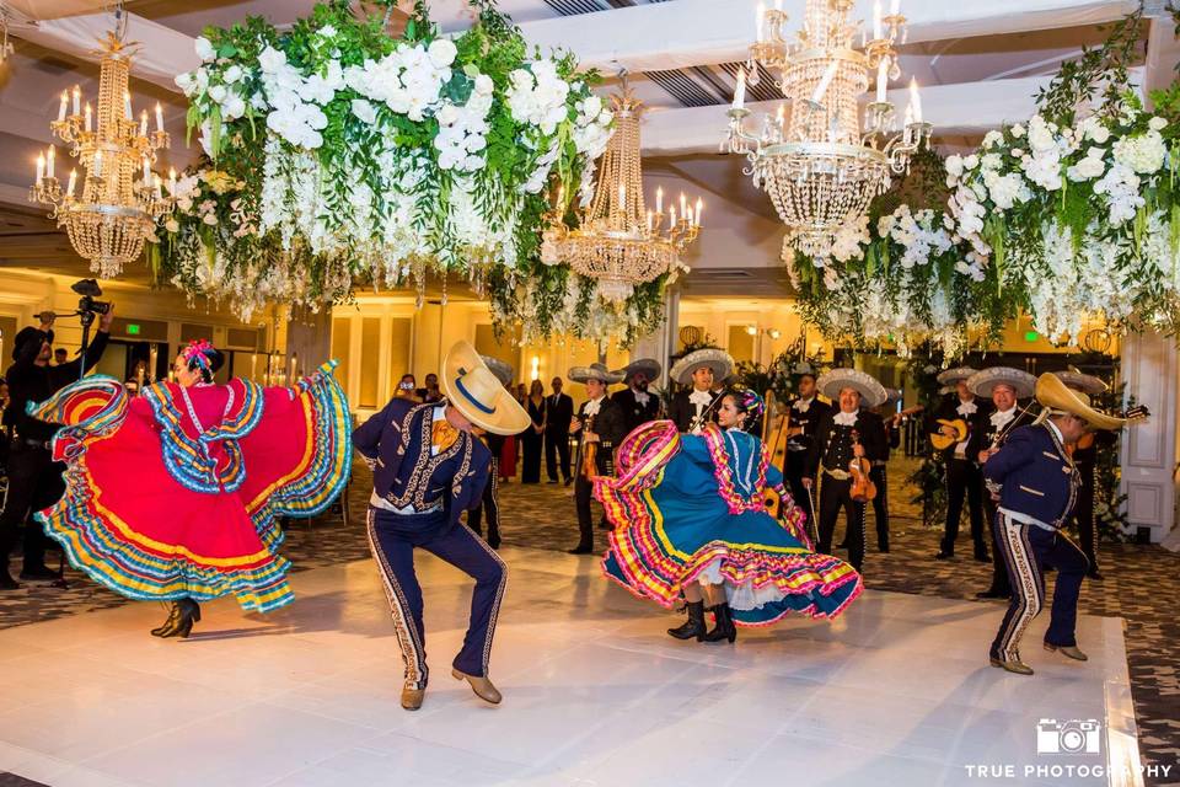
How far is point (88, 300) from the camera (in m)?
6.219
